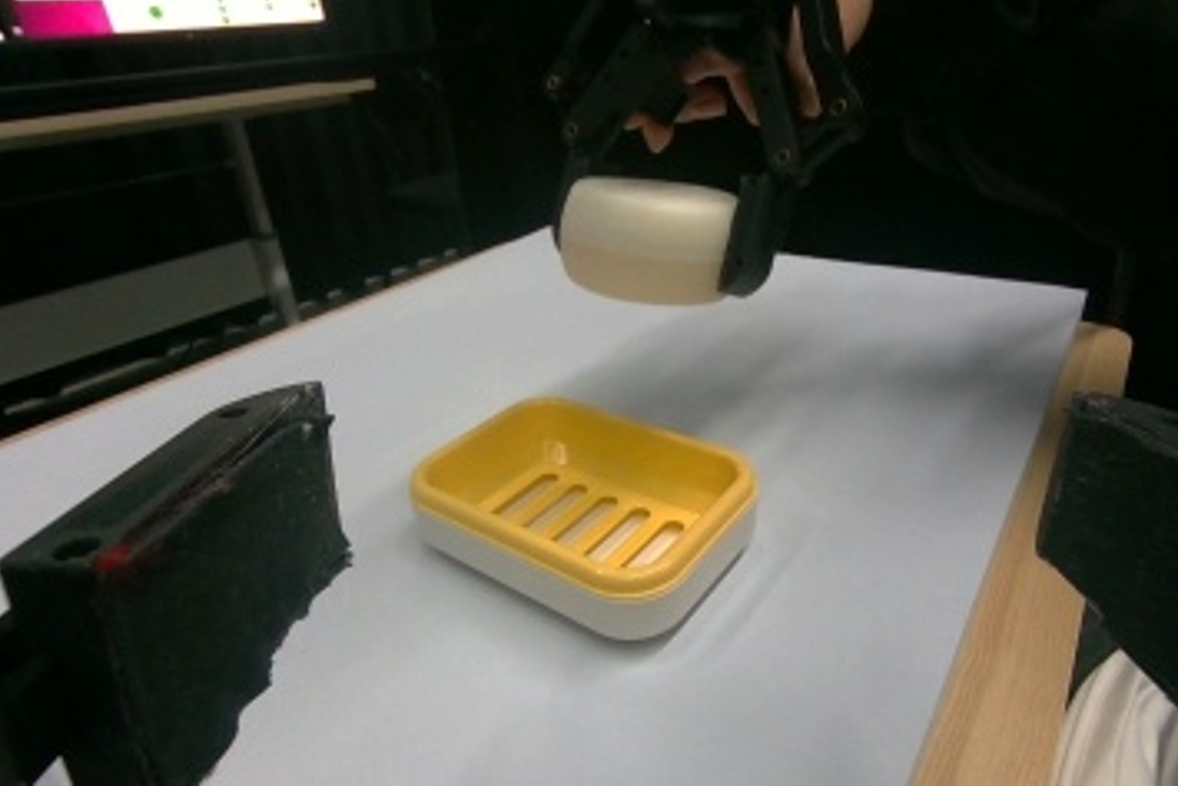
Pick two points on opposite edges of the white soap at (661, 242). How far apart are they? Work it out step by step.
Real span ≈ 5.7 cm
Opposite edges: (559, 230), (723, 250)
Span in the image = sqrt((723 - 559)^2 + (250 - 230)^2) = 165 px
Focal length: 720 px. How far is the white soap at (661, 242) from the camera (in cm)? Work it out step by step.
Depth = focal length * real span / span in the image = 720 * 5.7 / 165 = 24.9 cm
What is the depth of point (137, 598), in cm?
5.8
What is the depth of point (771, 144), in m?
0.237
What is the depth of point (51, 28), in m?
1.614
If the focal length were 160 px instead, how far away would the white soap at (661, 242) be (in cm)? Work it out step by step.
Depth = focal length * real span / span in the image = 160 * 5.7 / 165 = 5.5 cm
